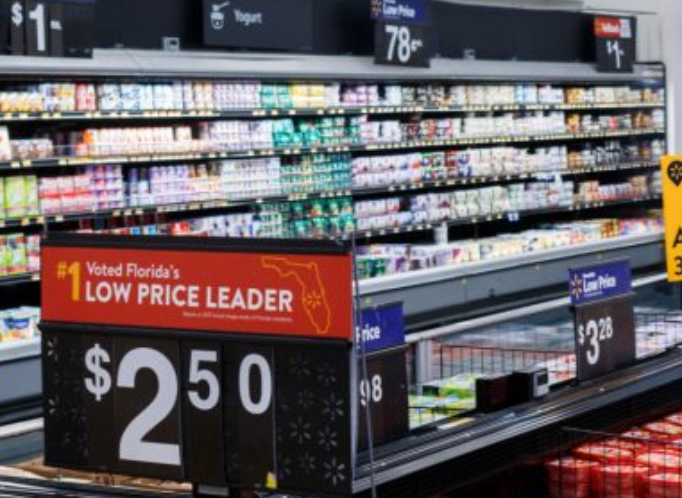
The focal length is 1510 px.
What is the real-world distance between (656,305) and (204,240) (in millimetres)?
3841

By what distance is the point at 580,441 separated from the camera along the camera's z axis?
14.1 feet

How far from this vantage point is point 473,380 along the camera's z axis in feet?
15.7

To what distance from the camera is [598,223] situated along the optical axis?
45.7ft

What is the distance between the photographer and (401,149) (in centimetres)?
1238

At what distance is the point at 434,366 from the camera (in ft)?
16.5

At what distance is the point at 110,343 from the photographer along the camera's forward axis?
3068 mm

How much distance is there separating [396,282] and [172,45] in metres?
2.57

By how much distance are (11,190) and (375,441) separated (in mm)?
5209

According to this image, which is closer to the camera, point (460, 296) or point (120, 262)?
point (120, 262)

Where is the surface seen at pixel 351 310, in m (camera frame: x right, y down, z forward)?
(0.02, 0.11, 2.81)

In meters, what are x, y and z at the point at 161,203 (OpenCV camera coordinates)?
(-1.12, -0.29, 9.45)

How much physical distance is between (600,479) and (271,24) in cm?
665

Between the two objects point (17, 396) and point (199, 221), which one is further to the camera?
point (199, 221)

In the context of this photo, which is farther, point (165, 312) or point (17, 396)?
point (17, 396)

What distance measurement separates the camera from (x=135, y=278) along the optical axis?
3.05m

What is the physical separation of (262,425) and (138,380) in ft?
0.97

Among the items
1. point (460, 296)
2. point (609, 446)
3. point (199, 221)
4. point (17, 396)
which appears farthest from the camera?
point (460, 296)

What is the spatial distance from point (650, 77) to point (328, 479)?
1278cm

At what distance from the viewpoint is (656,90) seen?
49.5 feet

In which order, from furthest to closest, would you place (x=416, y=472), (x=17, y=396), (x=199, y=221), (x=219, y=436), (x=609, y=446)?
(x=199, y=221), (x=17, y=396), (x=609, y=446), (x=416, y=472), (x=219, y=436)

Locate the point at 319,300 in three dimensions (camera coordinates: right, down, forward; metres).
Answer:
(-0.04, 0.10, 2.83)

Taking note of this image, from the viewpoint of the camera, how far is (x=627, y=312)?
4870 mm
